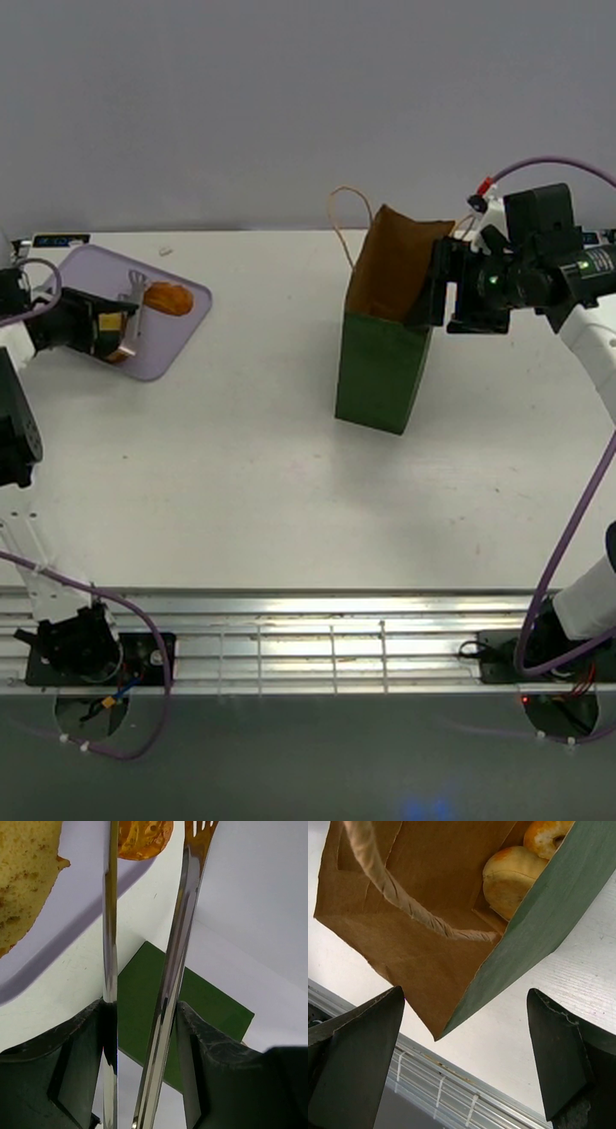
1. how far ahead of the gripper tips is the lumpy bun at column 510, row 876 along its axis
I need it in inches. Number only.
7.2
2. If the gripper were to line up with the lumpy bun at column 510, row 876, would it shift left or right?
right
